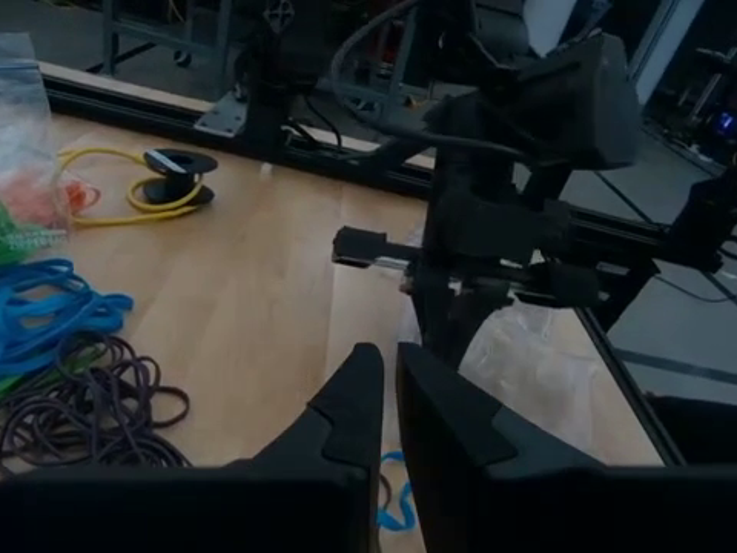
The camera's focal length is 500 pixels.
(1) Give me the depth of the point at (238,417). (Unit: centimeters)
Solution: 28.9 cm.
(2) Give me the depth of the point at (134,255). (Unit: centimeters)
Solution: 38.9 cm.
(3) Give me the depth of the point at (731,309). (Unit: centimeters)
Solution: 250.8 cm.
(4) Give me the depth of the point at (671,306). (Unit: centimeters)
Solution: 236.4 cm.
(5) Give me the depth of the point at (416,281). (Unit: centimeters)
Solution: 34.1 cm.
